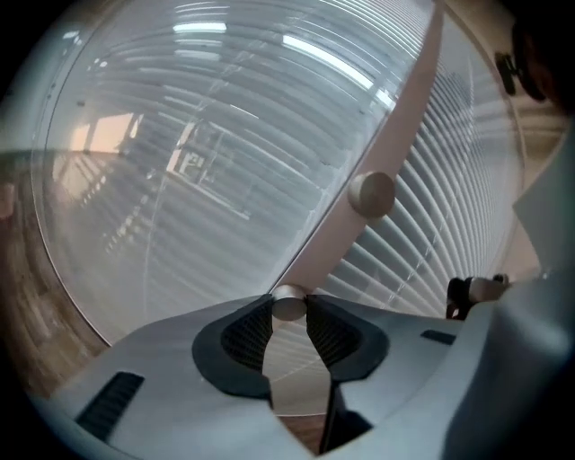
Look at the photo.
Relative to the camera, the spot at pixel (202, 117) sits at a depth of 9.7 cm.
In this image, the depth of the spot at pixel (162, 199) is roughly 10.7 cm.
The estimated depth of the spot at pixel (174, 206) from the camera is 12.0 cm.
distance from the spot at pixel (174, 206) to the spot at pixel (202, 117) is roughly 9.6 cm
